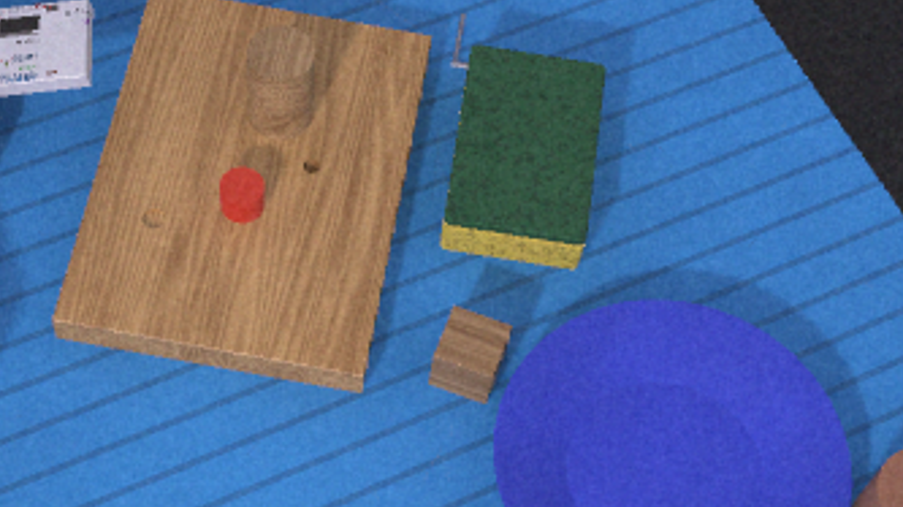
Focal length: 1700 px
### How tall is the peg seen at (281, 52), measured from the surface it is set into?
4.8 centimeters

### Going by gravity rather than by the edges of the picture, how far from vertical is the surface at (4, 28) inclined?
80°

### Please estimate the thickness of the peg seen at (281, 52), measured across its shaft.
3.2 centimeters

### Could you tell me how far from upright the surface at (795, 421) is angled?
63°

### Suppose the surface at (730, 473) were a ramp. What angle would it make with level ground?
0°

